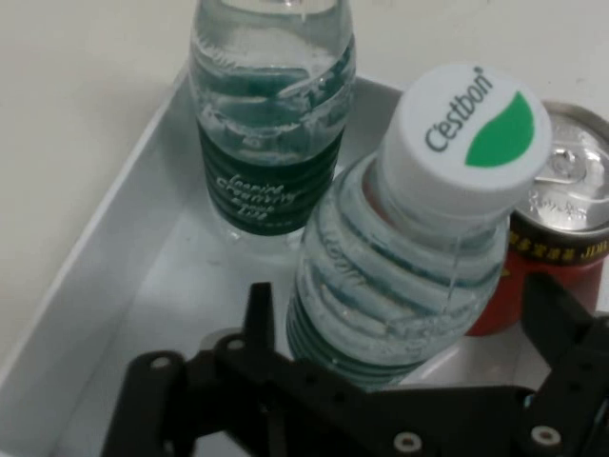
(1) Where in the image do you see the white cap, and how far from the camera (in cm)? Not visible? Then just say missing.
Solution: x=471, y=138, 11.0 centimetres
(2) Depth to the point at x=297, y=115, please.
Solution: ~19.1 centimetres
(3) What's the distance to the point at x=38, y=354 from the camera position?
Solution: ~21.0 centimetres
